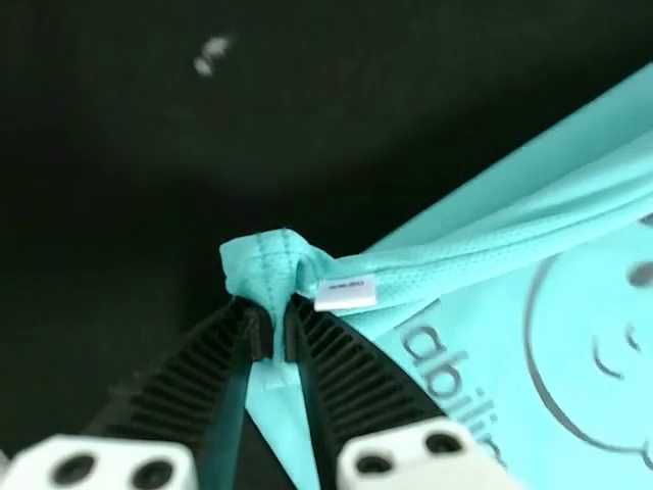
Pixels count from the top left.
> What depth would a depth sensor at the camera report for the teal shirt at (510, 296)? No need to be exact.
16 centimetres.
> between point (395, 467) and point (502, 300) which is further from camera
Point (502, 300).
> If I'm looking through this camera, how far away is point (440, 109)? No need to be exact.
15 centimetres.
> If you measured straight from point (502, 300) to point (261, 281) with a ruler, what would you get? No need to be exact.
8 centimetres.
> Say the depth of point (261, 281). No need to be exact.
13 centimetres.
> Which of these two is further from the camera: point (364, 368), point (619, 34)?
Point (619, 34).
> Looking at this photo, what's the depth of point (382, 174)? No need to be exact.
15 centimetres.
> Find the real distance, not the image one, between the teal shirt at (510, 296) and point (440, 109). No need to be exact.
7 centimetres.
